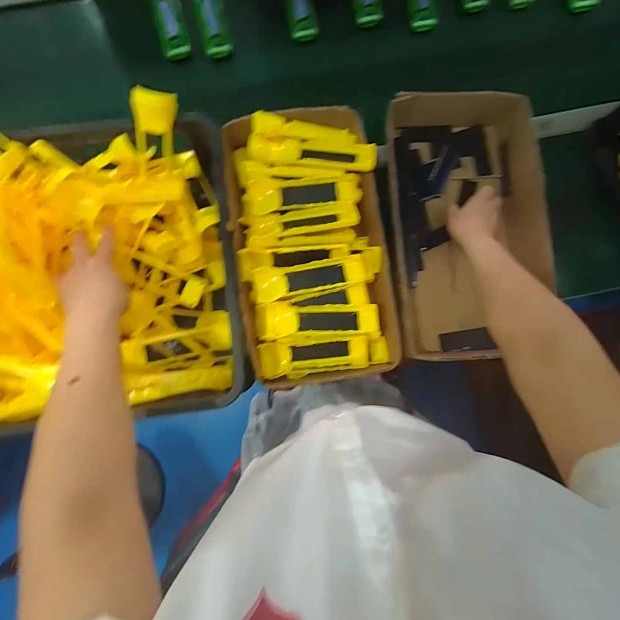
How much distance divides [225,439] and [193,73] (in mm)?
1099

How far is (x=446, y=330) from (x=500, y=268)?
183 mm

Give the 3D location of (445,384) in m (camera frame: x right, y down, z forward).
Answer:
(0.397, 0.217, 1.000)

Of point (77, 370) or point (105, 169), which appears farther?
point (105, 169)

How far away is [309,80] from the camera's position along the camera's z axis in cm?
74.2

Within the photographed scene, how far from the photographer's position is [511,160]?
59.4 cm

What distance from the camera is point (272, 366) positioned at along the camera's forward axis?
532 mm

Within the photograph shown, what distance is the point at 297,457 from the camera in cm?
30.2

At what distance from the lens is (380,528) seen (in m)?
0.236

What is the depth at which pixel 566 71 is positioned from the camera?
2.591 feet

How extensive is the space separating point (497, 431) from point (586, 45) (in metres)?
0.927

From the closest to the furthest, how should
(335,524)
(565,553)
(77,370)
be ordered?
(565,553) < (335,524) < (77,370)

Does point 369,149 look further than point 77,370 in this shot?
Yes

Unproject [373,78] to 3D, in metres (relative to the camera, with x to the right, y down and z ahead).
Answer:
(0.137, -0.500, 0.738)

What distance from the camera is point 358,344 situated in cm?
52.6

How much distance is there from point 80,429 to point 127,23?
2.445 ft

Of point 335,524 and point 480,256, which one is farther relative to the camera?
point 480,256

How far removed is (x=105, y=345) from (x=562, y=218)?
83.8 cm

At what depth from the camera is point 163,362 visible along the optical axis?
49.1cm

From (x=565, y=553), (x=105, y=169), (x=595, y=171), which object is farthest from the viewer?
(x=595, y=171)

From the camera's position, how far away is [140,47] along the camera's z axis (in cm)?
65.3

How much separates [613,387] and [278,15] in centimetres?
84.0

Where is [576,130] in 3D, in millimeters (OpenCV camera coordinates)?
(502, -339, 644)
